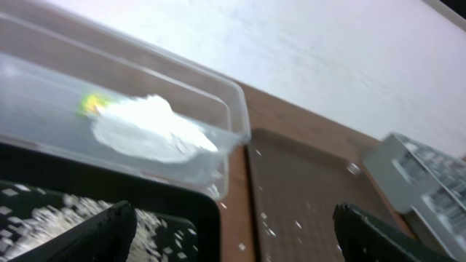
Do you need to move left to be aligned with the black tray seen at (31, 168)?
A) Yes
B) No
A)
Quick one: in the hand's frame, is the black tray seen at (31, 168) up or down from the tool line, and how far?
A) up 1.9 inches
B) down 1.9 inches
B)
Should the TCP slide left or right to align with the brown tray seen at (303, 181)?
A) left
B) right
B)
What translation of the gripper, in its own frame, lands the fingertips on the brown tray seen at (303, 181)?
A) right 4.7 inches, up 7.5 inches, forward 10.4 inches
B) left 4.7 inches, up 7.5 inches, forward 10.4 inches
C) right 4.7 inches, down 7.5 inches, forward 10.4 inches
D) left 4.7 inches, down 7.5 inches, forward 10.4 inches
C)
